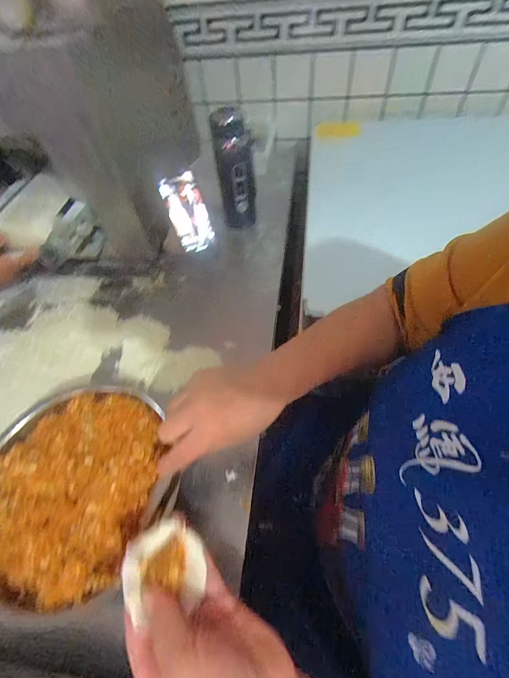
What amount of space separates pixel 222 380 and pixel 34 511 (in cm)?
24.4

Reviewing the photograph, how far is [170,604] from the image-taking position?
232 millimetres

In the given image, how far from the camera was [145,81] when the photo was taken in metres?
0.73

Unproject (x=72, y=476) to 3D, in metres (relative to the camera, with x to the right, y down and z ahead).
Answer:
(-0.202, 0.153, 0.349)

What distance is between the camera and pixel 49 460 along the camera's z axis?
1.185 feet

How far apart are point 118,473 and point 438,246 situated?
126.0 cm

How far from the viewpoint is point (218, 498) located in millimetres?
401

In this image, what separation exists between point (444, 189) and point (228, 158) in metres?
0.74

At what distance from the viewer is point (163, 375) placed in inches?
19.60

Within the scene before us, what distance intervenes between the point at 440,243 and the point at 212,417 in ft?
3.90

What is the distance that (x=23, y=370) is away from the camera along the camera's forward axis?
1.757 feet

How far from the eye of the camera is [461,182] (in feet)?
3.08

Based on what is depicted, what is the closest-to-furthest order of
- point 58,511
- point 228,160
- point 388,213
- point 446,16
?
point 58,511 < point 228,160 < point 446,16 < point 388,213

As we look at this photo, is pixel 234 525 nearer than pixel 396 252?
Yes

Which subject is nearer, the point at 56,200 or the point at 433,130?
the point at 56,200

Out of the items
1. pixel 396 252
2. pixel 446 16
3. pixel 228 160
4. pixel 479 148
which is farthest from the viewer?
pixel 396 252

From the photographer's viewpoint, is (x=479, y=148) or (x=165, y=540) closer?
(x=165, y=540)

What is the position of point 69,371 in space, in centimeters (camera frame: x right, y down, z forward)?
(-31.8, 5.7, 54.1)

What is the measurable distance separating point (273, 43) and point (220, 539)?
100.0cm

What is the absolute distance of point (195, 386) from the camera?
30.8 centimetres

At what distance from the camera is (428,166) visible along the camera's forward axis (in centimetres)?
89.7

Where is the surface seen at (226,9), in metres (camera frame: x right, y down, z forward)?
(-0.067, -0.789, 0.753)

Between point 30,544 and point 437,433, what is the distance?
1.247 ft
